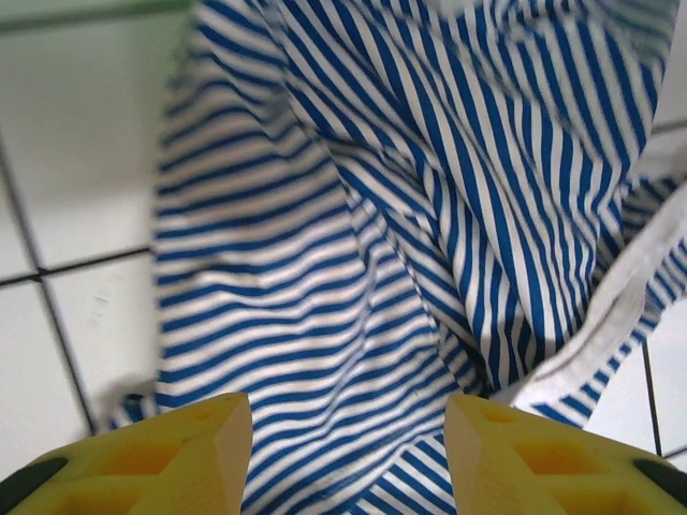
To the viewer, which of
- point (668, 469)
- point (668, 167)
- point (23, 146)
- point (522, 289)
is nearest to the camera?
point (668, 469)

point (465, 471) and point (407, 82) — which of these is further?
point (407, 82)

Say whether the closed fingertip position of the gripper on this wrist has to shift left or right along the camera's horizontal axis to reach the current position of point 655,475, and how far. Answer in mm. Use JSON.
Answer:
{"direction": "right", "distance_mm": 44}

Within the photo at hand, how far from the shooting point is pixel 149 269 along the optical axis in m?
0.191

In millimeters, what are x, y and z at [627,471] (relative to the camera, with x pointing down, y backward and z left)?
(31, -61, -42)

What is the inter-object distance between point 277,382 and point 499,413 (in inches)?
5.02

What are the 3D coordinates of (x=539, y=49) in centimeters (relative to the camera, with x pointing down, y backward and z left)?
(-10.9, -21.9, -10.3)

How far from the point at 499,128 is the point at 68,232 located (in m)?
0.209

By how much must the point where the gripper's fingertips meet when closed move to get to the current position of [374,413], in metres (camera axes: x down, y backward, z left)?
(0.043, -0.120, -0.015)

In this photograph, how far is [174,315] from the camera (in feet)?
0.592

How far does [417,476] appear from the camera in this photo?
22.8 cm

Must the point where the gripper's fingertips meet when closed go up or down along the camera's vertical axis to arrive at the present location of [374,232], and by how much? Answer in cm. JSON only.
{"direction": "up", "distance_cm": 4.8}

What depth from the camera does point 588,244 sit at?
0.227 meters

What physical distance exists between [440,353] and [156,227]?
153 millimetres

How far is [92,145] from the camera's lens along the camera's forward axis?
0.594ft

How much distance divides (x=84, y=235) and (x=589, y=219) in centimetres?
25.5

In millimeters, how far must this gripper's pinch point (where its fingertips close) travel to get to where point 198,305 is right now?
108

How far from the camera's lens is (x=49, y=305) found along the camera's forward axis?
0.602 feet

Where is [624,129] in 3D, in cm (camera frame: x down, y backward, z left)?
(-7.1, -22.9, -15.4)

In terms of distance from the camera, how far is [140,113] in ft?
0.602

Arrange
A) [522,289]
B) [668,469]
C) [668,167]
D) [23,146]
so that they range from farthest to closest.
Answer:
[668,167] → [522,289] → [23,146] → [668,469]

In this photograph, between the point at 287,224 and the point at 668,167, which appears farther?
the point at 668,167

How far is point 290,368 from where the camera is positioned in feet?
0.628

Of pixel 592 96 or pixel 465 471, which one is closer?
pixel 465 471

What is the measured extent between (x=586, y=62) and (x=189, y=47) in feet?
0.662

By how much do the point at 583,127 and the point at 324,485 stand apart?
0.232m

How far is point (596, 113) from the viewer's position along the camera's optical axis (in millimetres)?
228
